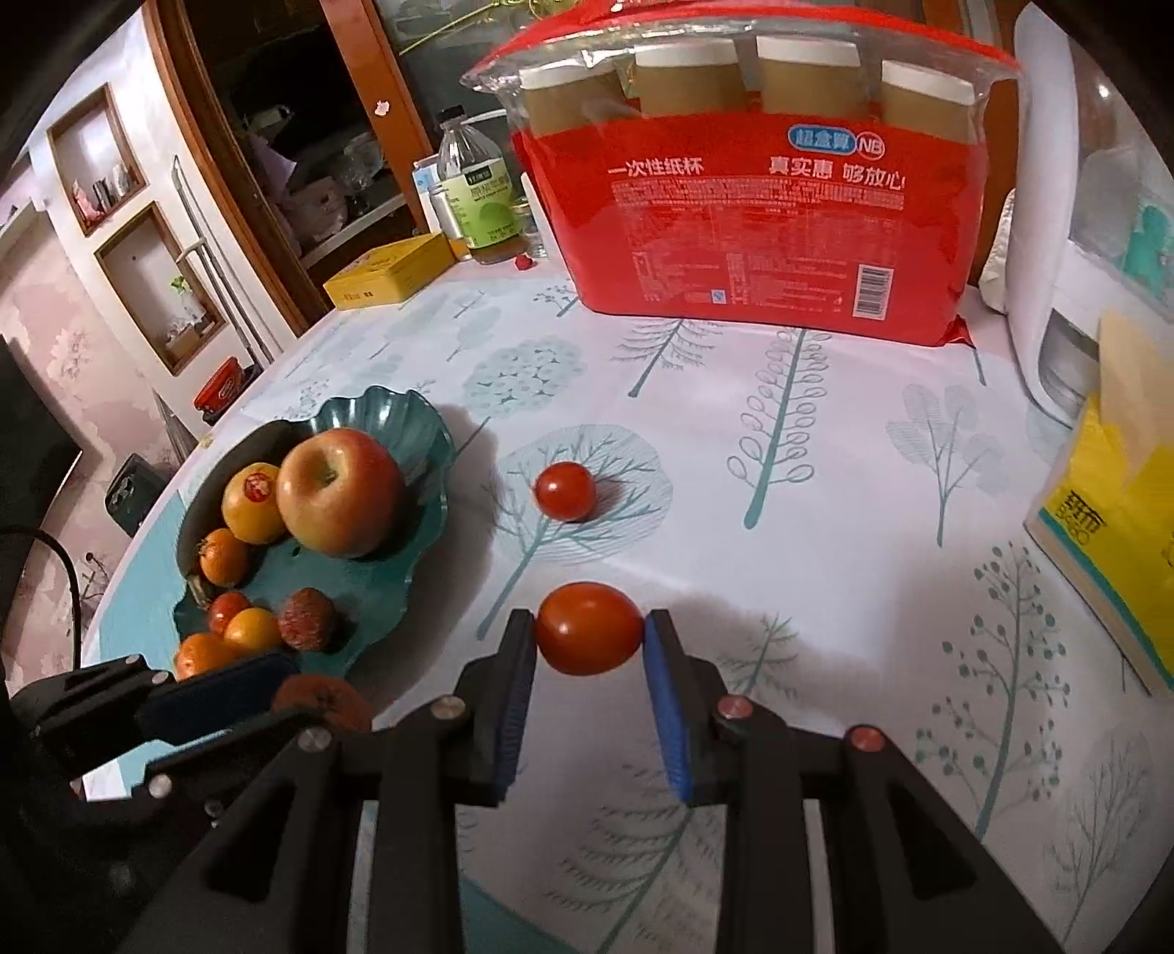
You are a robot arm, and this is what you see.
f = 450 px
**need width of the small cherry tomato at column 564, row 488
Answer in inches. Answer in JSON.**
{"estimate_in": 1.1}

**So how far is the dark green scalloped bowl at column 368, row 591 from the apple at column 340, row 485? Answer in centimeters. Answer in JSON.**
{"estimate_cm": 5.5}

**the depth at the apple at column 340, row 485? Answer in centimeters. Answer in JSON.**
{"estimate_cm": 18.7}

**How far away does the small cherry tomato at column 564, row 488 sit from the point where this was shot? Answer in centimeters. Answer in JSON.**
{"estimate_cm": 19.2}

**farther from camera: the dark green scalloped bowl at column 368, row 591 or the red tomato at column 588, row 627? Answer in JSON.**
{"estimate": "dark green scalloped bowl"}

